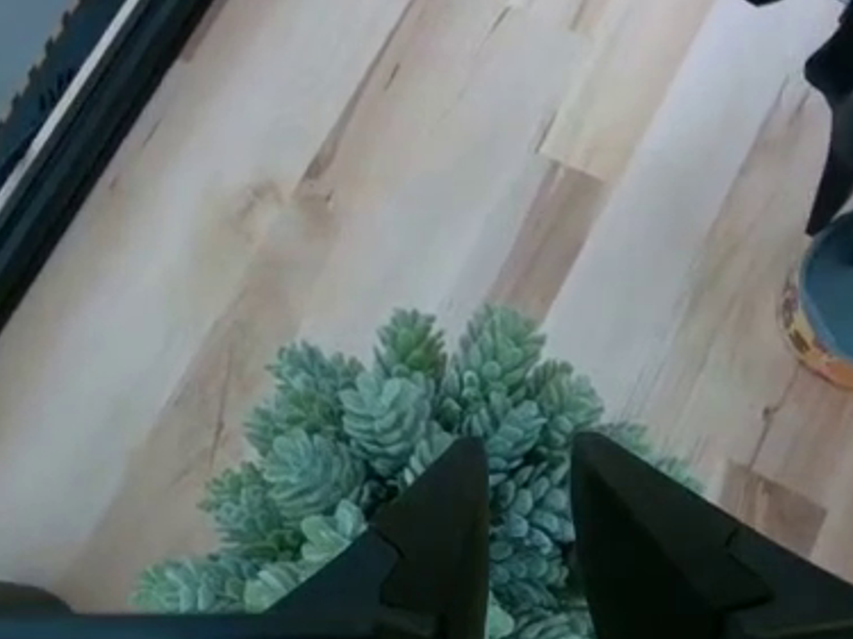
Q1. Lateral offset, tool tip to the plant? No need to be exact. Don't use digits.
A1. Left four centimetres

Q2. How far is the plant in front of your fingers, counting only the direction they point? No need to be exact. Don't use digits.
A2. Six centimetres

